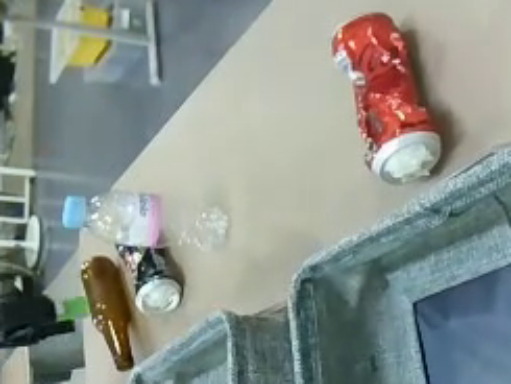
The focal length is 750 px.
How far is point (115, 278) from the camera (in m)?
1.068
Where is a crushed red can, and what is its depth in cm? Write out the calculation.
Location: (397, 124)
Edges: (358, 107), (415, 89)
Size in pixels = √((415 - 358)² + (107 - 89)²) = 60 px
True size ≈ 4.3 cm
Depth = focal length · true size / size in pixels = 750 · 4.3 / 60 = 53.8 cm
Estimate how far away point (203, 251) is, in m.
0.847
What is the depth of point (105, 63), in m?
3.610
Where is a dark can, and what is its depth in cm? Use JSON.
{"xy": [159, 291], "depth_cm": 89.9}
